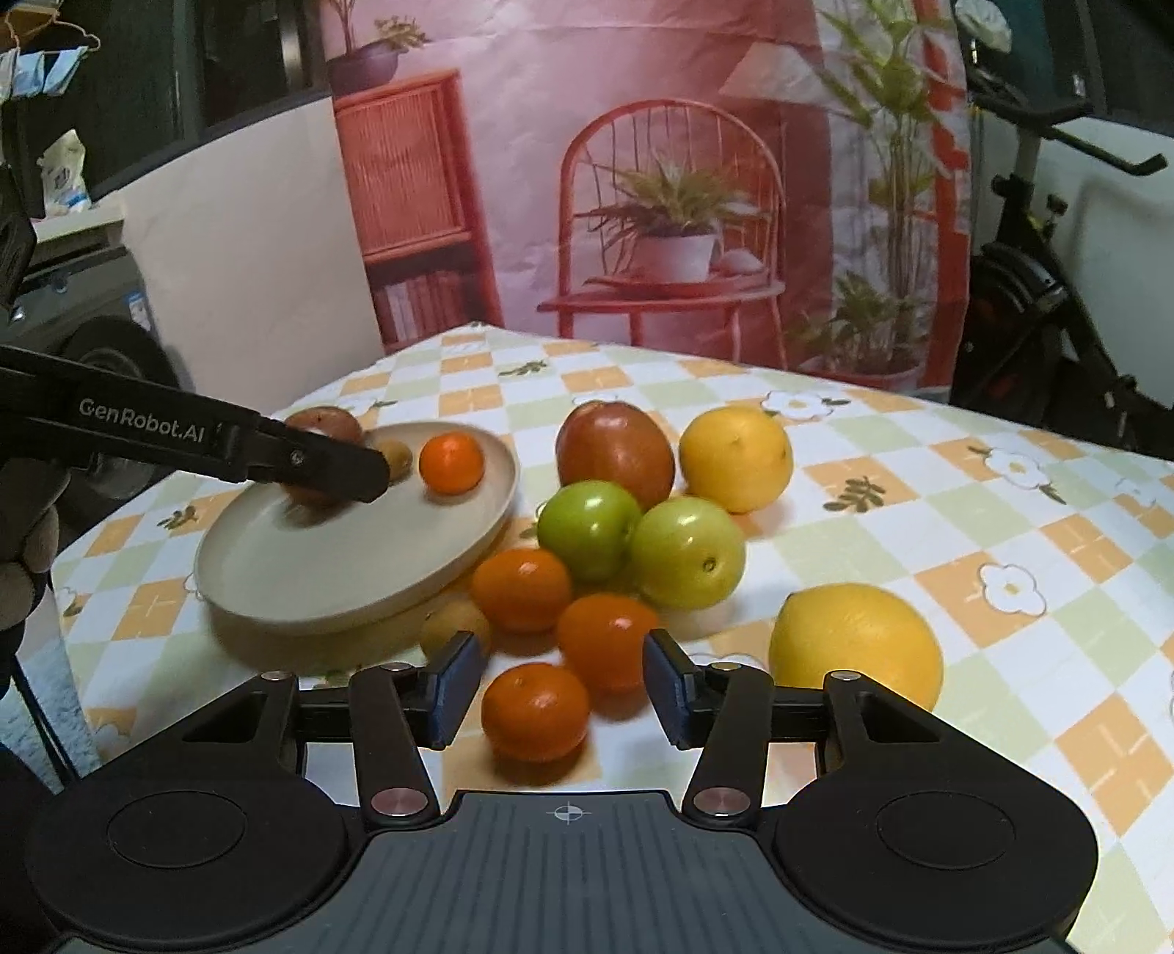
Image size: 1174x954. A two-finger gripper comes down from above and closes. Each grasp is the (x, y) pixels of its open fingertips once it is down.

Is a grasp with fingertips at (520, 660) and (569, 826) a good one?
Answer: Yes

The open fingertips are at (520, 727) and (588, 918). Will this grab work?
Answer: No

